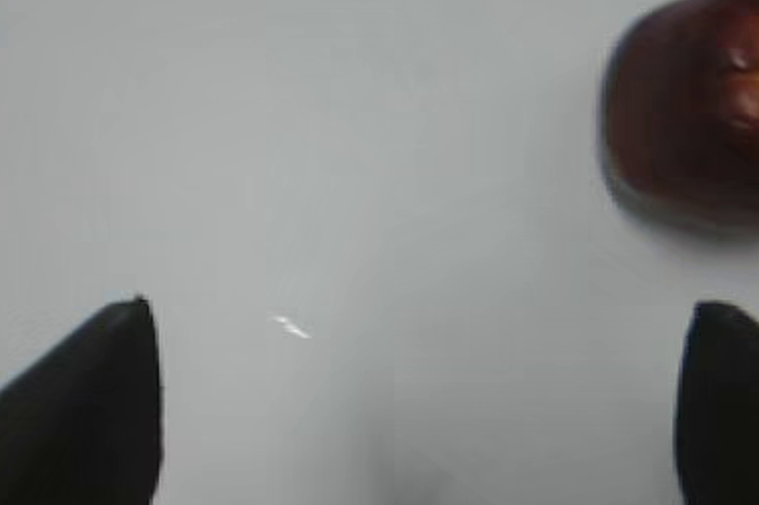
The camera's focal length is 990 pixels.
### Please state the horizontal and vertical adjustment that aligns the gripper's axis with the apple at [747, 97]. Report lengths in millimetres.
68 mm to the right, 6 mm up

### What is the distance between the camera and the apple at [747, 97], in millimetres?
201 mm

